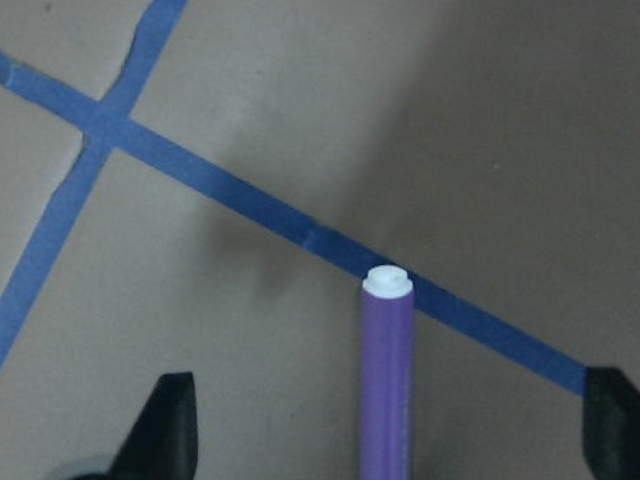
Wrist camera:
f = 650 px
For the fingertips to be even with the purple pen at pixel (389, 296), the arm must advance 3.4 cm.
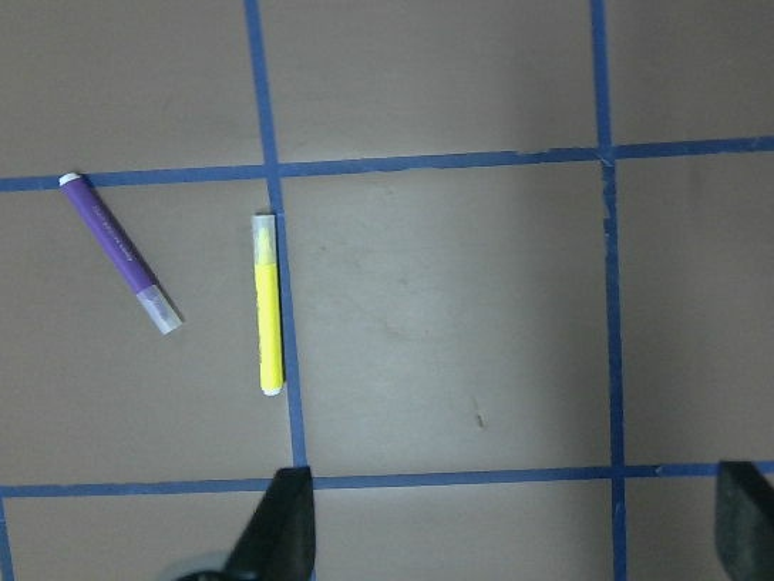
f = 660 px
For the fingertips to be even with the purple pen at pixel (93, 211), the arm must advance 31.8 cm.
